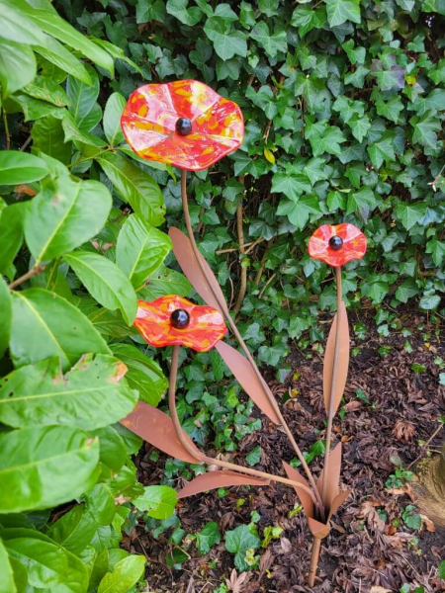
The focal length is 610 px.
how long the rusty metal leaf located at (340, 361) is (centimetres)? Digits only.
20.9

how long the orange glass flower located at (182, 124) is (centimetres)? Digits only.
17.1

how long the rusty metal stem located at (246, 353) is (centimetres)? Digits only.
67.1

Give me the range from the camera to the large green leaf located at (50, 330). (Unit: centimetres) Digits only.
60.2

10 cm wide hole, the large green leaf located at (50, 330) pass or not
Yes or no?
yes

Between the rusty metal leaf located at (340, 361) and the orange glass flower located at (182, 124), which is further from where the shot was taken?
rusty metal leaf

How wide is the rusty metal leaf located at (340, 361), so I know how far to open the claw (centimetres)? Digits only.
4.4

